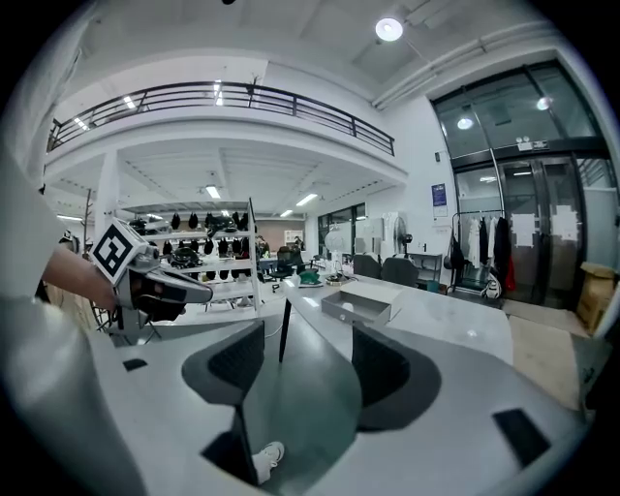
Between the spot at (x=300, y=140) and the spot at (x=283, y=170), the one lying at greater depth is the spot at (x=283, y=170).
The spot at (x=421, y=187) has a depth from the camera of 2.59 m.
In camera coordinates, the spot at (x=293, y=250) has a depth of 4.18 m.
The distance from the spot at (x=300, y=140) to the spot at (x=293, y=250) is 2.86 m.
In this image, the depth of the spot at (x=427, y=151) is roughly 2.30 m.
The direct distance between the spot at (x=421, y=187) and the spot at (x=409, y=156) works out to 0.86 m.
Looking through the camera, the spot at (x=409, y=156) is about 2.71 m away.
